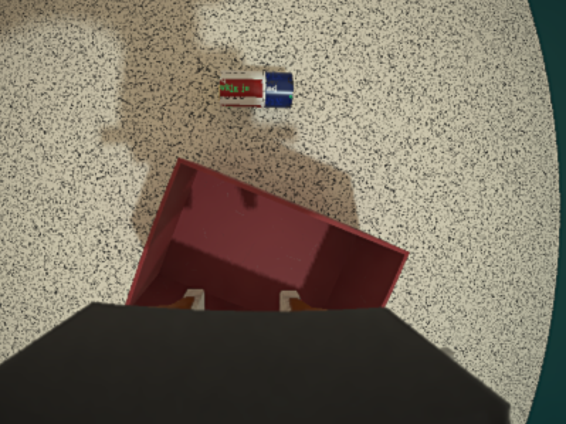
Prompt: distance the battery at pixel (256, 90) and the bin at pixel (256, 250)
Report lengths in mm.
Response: 115

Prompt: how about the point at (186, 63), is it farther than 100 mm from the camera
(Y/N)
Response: Y

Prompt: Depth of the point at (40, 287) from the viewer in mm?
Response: 240

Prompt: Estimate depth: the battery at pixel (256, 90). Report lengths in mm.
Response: 222

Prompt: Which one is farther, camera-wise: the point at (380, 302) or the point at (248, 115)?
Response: point at (248, 115)

